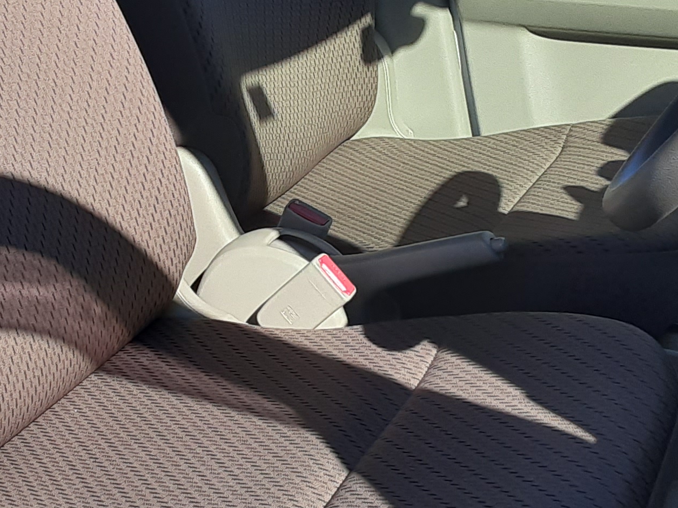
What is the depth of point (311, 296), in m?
1.315
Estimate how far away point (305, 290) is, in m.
1.315
